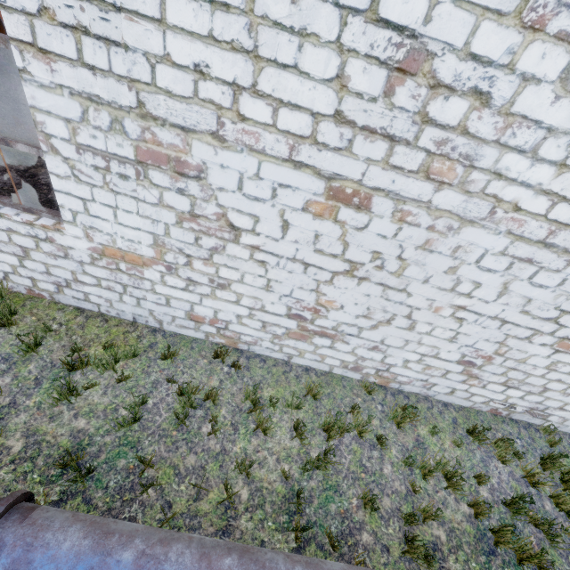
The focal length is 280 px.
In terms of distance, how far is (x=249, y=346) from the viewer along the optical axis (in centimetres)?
545

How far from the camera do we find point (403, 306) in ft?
14.2

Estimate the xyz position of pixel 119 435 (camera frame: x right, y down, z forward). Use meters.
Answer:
(-2.34, 2.13, 4.04)

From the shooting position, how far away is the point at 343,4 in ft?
7.47

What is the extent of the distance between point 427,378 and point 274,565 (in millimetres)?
4104

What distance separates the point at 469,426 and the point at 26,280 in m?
8.70

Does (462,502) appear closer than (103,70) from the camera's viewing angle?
No

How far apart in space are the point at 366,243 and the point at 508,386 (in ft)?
14.2

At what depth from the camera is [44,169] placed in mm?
7340

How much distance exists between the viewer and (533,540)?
4.48m

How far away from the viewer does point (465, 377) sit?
17.5 feet

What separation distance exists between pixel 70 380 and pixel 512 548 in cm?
674

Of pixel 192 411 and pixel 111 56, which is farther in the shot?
pixel 192 411

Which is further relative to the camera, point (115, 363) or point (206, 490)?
point (115, 363)

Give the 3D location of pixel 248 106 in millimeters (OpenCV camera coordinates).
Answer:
(-357, -1767, 2820)

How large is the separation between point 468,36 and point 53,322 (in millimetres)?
6660

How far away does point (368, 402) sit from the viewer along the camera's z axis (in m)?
5.46

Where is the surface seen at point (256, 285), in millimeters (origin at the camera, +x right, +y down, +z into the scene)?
(-433, 7, 4395)

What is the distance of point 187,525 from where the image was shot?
11.7 ft

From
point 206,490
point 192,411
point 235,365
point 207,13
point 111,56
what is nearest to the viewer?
point 207,13

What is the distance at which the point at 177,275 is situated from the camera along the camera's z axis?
4.45 metres

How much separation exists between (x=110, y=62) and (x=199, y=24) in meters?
0.96

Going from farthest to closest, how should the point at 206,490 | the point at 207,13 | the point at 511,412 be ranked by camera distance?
the point at 511,412 → the point at 206,490 → the point at 207,13
